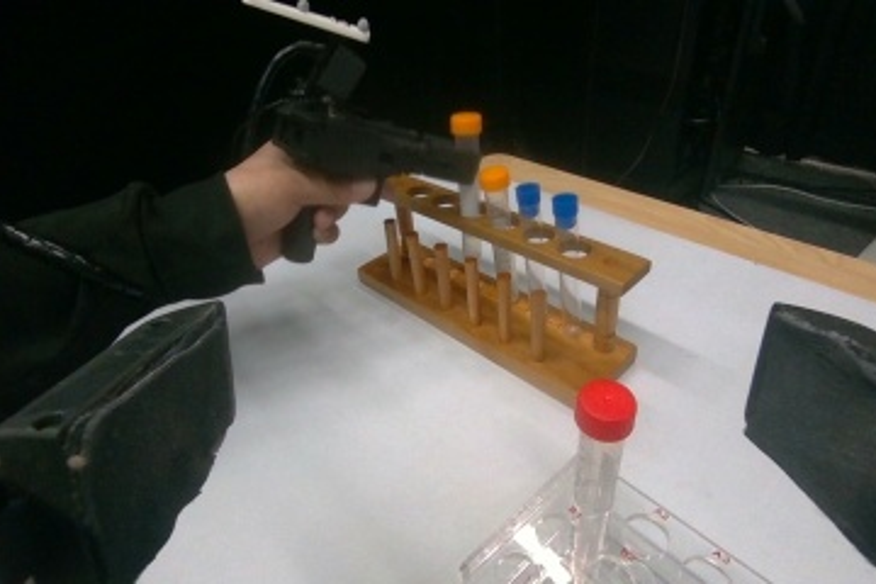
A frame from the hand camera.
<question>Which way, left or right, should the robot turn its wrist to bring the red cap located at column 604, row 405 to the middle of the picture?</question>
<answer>right</answer>
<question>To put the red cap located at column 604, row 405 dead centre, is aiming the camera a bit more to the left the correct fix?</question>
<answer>no</answer>
